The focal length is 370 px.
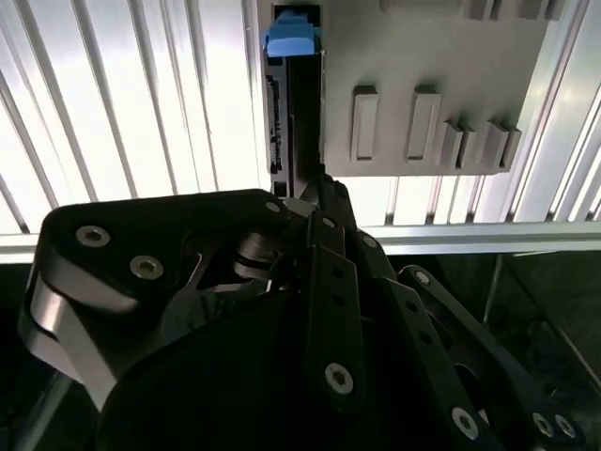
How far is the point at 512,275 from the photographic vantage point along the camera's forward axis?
1127mm

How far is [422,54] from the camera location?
0.270 meters

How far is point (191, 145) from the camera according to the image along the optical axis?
31.6 cm

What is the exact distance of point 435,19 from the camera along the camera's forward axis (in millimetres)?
257

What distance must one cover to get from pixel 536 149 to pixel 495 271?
994 millimetres

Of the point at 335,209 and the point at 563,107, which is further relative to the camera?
the point at 563,107

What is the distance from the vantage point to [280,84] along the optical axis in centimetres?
14.1

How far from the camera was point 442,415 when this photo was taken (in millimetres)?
65

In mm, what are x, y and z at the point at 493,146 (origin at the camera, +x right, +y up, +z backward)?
(154, 61, -293)

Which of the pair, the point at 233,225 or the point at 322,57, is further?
the point at 322,57

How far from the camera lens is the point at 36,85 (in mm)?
287

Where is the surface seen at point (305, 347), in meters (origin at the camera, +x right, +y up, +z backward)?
(0.001, -0.023, -0.069)

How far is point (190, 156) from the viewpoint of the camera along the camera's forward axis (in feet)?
1.057

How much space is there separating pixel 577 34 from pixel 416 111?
125 millimetres

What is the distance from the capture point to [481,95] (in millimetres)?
286

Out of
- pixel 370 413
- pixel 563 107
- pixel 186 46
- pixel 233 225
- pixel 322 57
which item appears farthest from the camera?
pixel 563 107

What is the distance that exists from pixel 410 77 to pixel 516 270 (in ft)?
3.465

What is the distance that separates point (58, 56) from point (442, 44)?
285 mm

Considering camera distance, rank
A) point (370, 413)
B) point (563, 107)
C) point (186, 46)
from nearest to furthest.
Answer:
point (370, 413) < point (186, 46) < point (563, 107)

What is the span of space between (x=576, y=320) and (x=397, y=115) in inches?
57.86

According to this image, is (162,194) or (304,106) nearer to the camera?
(304,106)

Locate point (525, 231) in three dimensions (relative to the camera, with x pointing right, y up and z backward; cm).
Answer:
(22.5, -0.8, -36.8)
